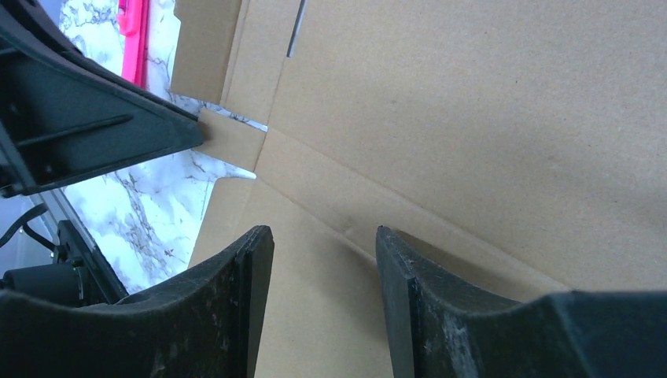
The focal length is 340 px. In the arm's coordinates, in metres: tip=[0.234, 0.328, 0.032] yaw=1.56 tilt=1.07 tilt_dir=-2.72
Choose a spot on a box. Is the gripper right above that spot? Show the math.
Box: at (464, 116)
Where the gripper would land: (348, 231)
Offset right in the image ≈ 0.057 m
Offset up in the image ≈ 0.046 m
Image right, in the arm's axes = (cos(yaw), sin(yaw)) = (cos(1.56), sin(1.56)) = (0.011, 1.000)
Image up, in the arm's axes = (-sin(yaw), cos(yaw)) = (-1.000, 0.011)
Move = offset right × image right + offset up × image up = 0.057 × (0.011, 1.000) + 0.046 × (-1.000, 0.011) = (-0.045, 0.058) m
Goal = tip + move = (0.234, 0.328) + (-0.045, 0.058) = (0.189, 0.386) m
Distance to move = √((-0.045)² + 0.058²) = 0.073 m
Lined up (within 0.02 m)? 0.073 ≥ 0.02, so no
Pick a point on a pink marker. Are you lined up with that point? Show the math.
Pink marker: at (135, 53)
Where the gripper would land: (348, 231)
Offset right in the image ≈ -0.208 m
Offset up in the image ≈ 0.143 m
Image right, in the arm's axes = (cos(yaw), sin(yaw)) = (cos(1.56), sin(1.56)) = (0.011, 1.000)
Image up, in the arm's axes = (-sin(yaw), cos(yaw)) = (-1.000, 0.011)
Move = offset right × image right + offset up × image up = -0.208 × (0.011, 1.000) + 0.143 × (-1.000, 0.011) = (-0.145, -0.206) m
Goal = tip + move = (0.234, 0.328) + (-0.145, -0.206) = (0.089, 0.122) m
Distance to move = √((-0.145)² + (-0.206)²) = 0.252 m
Lined up (within 0.02 m)? 0.252 ≥ 0.02, so no
